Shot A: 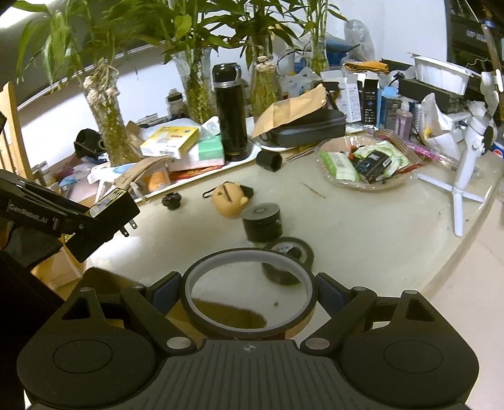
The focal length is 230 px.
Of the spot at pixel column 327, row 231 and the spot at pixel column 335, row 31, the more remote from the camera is the spot at pixel column 335, row 31.
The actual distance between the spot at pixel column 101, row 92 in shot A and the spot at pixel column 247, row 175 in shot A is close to 35.2 cm.
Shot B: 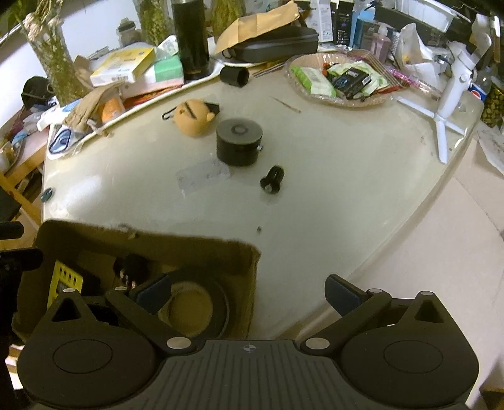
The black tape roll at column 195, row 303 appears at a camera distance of 21.1 cm.
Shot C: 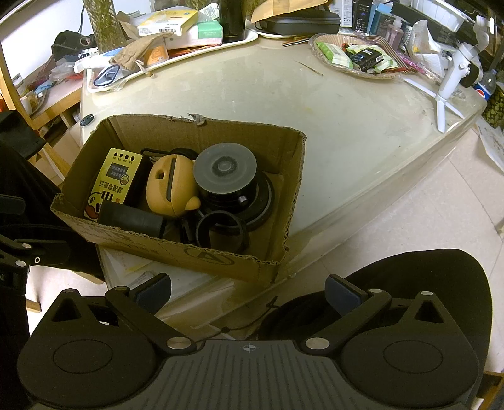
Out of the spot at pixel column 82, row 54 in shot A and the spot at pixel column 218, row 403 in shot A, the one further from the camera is the spot at pixel column 82, row 54 in shot A.
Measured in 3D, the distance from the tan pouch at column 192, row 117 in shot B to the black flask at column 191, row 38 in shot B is 22.6 cm.
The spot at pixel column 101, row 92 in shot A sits 29.8 cm from the camera.
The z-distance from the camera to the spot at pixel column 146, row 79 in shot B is 37.9 cm.
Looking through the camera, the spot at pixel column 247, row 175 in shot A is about 52.5 cm away.
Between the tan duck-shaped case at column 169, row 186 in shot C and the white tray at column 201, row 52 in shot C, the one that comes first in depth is the tan duck-shaped case.
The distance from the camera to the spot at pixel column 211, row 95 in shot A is 58.2 cm.
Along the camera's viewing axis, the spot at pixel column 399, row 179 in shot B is 29.5 cm out.
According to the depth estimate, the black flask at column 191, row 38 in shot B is 36.3 cm from the camera.
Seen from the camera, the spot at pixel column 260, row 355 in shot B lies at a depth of 5.0 cm.
